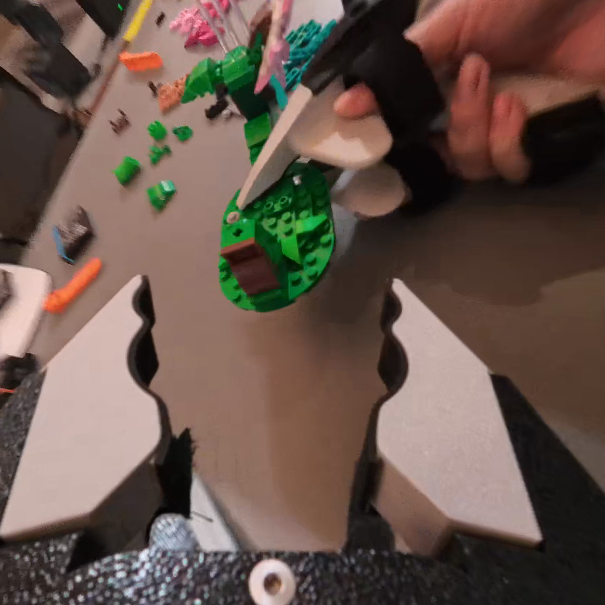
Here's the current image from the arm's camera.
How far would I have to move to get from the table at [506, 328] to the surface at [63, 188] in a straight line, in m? around 0.483 metres
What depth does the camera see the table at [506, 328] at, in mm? around 194 millimetres
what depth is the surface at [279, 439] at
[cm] around 22.0 centimetres
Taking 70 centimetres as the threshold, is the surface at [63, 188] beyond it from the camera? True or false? false
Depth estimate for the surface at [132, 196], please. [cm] around 37.4 centimetres
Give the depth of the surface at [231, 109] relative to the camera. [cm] around 35.0 centimetres
